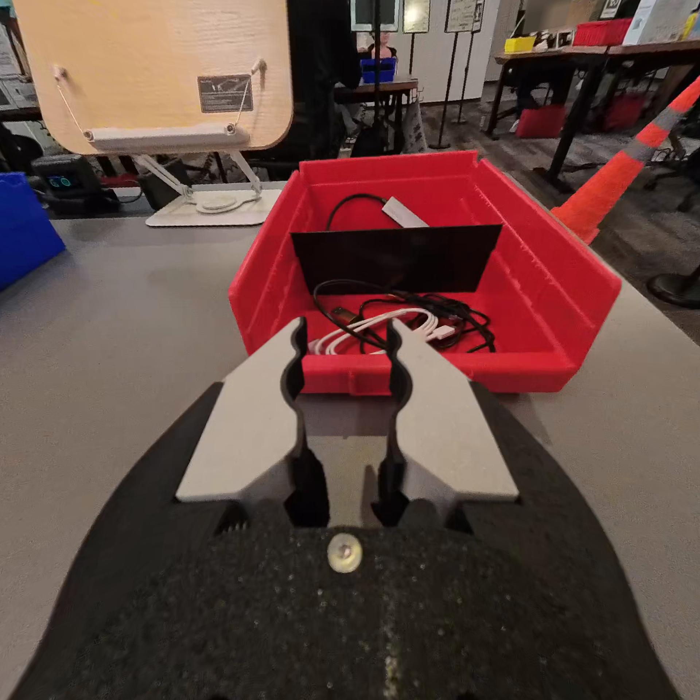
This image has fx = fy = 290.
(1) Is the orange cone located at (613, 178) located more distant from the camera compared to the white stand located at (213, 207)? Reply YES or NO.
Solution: YES
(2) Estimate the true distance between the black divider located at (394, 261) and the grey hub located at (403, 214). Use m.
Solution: approximately 0.109 metres
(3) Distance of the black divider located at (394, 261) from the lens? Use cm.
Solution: approximately 29.5 centimetres
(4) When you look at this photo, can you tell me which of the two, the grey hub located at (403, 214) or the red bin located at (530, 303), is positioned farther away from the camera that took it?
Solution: the grey hub
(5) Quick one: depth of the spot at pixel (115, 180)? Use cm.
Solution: approximately 219.7 centimetres
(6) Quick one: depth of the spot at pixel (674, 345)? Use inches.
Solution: approximately 10.0 inches
